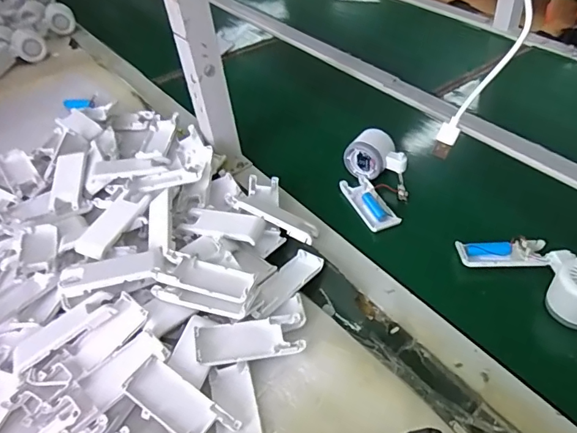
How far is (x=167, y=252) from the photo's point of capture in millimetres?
518

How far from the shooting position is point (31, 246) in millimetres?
568

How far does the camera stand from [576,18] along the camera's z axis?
36.00 inches

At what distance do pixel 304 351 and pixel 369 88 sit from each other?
0.504 m

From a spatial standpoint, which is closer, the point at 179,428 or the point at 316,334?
the point at 179,428

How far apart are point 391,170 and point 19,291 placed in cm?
46.6

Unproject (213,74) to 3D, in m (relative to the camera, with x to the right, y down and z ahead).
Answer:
(-0.097, -0.185, 0.627)

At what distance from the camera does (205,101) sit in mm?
639

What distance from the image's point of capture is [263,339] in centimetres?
46.1

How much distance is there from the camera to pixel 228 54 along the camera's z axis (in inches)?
38.45

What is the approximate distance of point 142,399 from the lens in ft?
1.379

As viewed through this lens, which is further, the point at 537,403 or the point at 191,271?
the point at 191,271

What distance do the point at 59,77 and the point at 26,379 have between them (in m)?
0.743

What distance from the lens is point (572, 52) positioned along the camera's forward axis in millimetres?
868

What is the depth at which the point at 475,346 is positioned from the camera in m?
0.455

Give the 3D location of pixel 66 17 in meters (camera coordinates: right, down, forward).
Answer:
(-0.505, -0.456, 1.129)

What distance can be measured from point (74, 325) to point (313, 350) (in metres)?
0.231

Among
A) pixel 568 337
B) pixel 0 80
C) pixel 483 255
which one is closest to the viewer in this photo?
pixel 568 337

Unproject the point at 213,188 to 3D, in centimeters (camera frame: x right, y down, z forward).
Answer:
(-9.7, -3.6, 63.1)

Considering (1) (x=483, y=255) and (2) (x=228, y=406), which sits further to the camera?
(1) (x=483, y=255)

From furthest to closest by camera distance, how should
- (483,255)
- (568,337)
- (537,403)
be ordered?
(483,255)
(568,337)
(537,403)

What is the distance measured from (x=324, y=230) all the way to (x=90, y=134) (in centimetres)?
41.5

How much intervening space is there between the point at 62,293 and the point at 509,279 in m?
0.481
